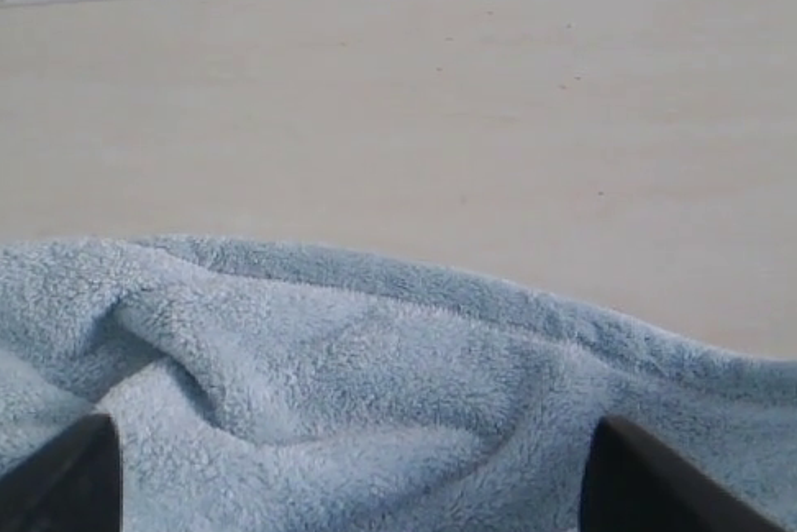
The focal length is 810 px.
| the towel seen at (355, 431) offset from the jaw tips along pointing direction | 16 centimeters. |
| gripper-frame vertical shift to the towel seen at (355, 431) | Down by 10 centimeters. |
